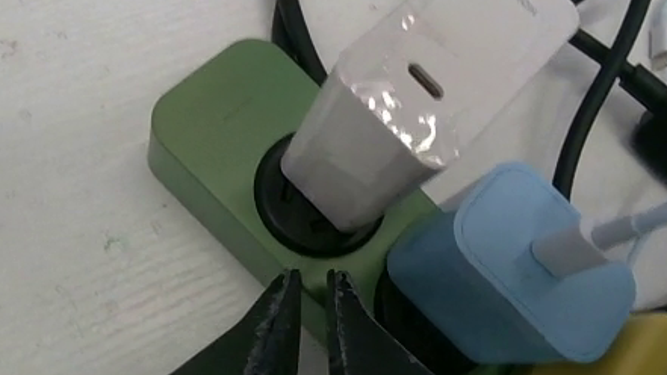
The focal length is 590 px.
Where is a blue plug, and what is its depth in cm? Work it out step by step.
Location: (513, 269)
Edges: (449, 212), (597, 359)
Apparent span = √((597 − 449)² + (359 − 212)²) = 209 px
Real span ≈ 4.2 cm
Distance = focal length × real span / apparent span = 590 × 4.2 / 209 = 11.9 cm
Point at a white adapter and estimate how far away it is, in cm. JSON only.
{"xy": [422, 89], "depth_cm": 11.1}
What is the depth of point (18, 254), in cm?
15.7
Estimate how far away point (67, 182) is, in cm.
16.7
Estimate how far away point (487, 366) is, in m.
0.154
